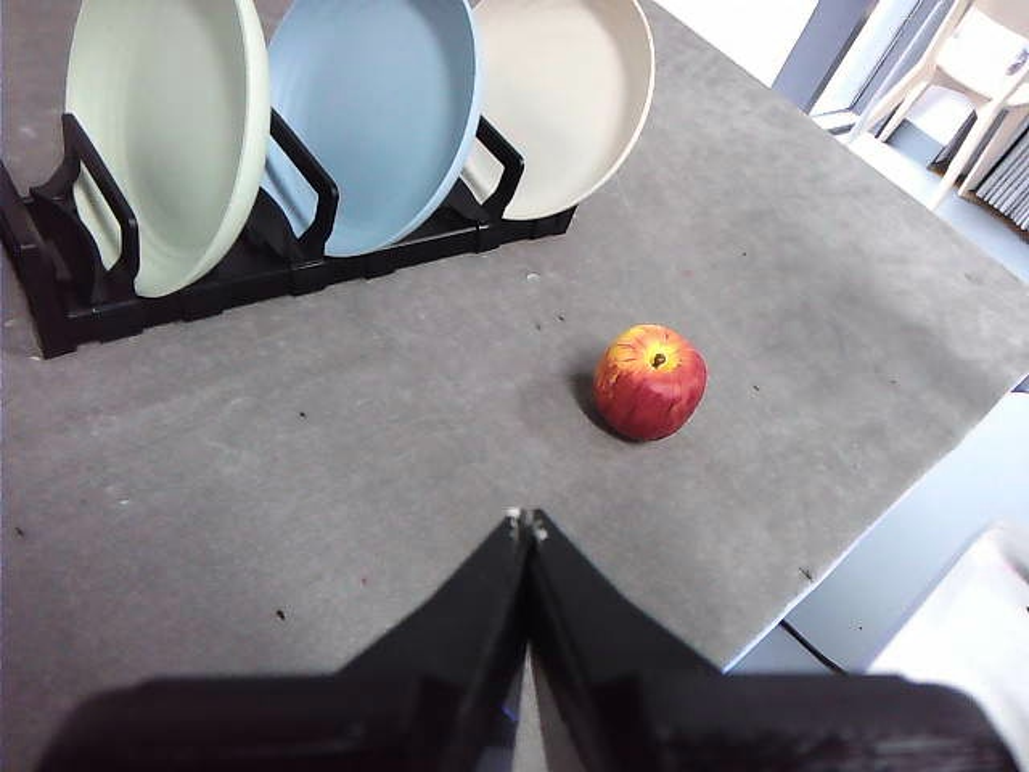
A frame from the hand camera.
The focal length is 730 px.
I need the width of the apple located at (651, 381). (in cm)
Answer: 6.9 centimetres
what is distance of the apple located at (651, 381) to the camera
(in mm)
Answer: 458 millimetres
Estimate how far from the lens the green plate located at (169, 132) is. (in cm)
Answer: 42.8 centimetres
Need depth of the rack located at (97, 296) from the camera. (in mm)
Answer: 411 millimetres
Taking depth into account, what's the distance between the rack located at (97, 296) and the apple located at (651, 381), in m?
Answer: 0.326 metres
